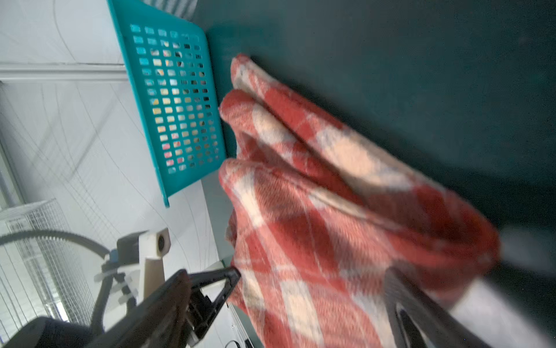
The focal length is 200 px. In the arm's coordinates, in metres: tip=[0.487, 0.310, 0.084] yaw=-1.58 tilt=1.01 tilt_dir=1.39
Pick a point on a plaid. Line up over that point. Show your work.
Plaid: pixel (336, 214)
Where the gripper would land: (335, 249)
Gap right in the picture ≈ -0.002 m
Gap up in the picture ≈ 0.020 m
Picture right, in the arm's axes = (cos(yaw), sin(yaw)) = (cos(-1.58), sin(-1.58)) = (-0.009, -1.000)
Picture up, in the arm's axes = (-sin(yaw), cos(yaw)) = (1.000, -0.009)
Move = gap right × picture right + gap up × picture up = -0.002 × (-0.009, -1.000) + 0.020 × (1.000, -0.009) = (0.020, 0.002) m
Goal = tip + move = (0.487, 0.310) + (0.020, 0.002) = (0.507, 0.312) m
Distance to move = √(0.020² + 0.002²) = 0.02010 m
Already lined up (within 0.02 m)? 0.02010 ≥ 0.02, so no
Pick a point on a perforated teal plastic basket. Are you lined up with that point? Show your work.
Perforated teal plastic basket: pixel (163, 44)
Where the gripper would land: (335, 249)
Gap right in the picture ≈ -0.253 m
Gap up in the picture ≈ 0.139 m
Picture right, in the arm's axes = (cos(yaw), sin(yaw)) = (cos(-1.58), sin(-1.58)) = (-0.009, -1.000)
Picture up, in the arm's axes = (-sin(yaw), cos(yaw)) = (1.000, -0.009)
Move = gap right × picture right + gap up × picture up = -0.253 × (-0.009, -1.000) + 0.139 × (1.000, -0.009) = (0.141, 0.252) m
Goal = tip + move = (0.487, 0.310) + (0.141, 0.252) = (0.628, 0.562) m
Distance to move = √(0.141² + 0.252²) = 0.289 m
Lined up (within 0.02 m)? 0.289 ≥ 0.02, so no
